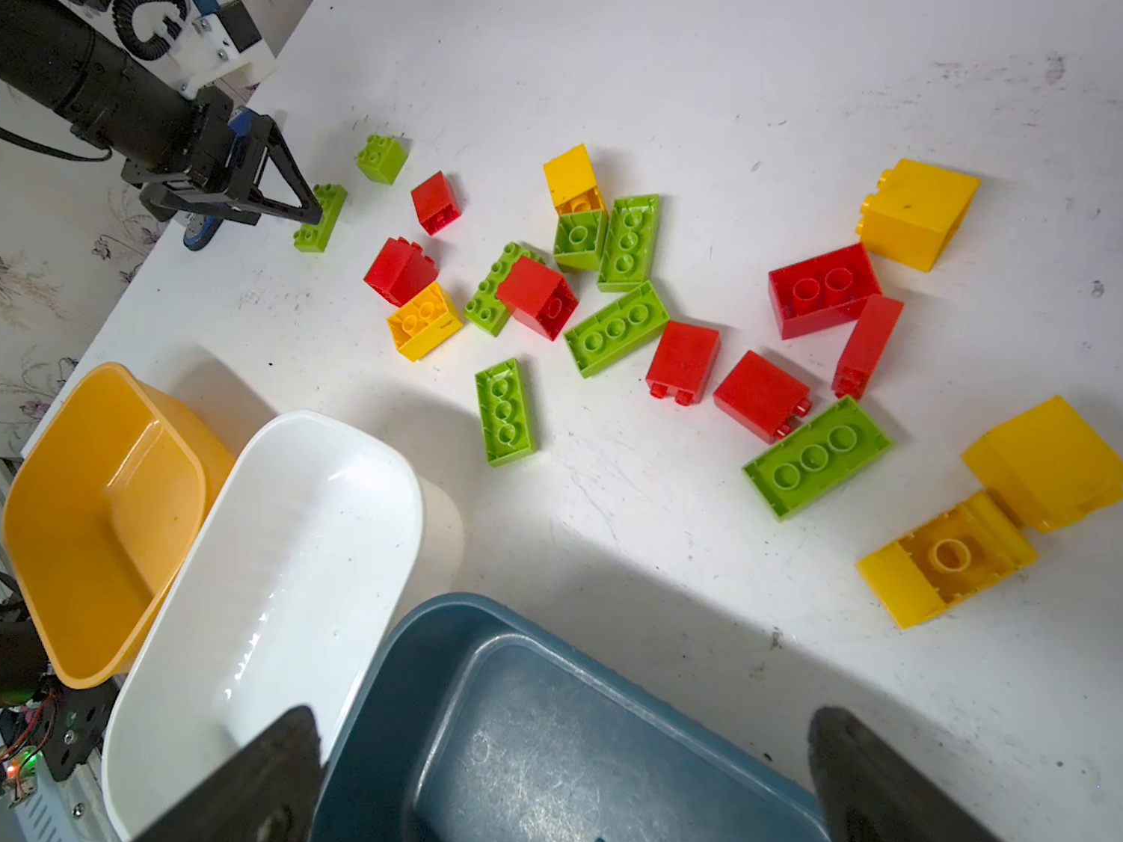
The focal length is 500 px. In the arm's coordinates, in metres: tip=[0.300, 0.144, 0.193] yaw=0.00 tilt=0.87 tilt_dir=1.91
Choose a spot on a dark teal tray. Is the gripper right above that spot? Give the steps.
Dark teal tray: pixel (533, 777)
Going straight down, the gripper lands at: (687, 668)
Offset right in the image ≈ -0.085 m
Offset up in the image ≈ -0.051 m
Image right, in the arm's axes = (cos(yaw), sin(yaw)) = (cos(0.00), sin(0.00)) = (1.000, 0.000)
Image up, in the arm's axes = (-sin(yaw), cos(yaw)) = (0.000, 1.000)
Move = offset right × image right + offset up × image up = -0.085 × (1.000, 0.000) + (-0.051) × (0.000, 1.000) = (-0.085, -0.051) m
Goal = tip + move = (0.300, 0.144) + (-0.085, -0.051) = (0.215, 0.093) m
Length of the move = √((-0.085)² + (-0.051)²) = 0.099 m
Lined up (within 0.02 m)? 0.099 ≥ 0.02, so no
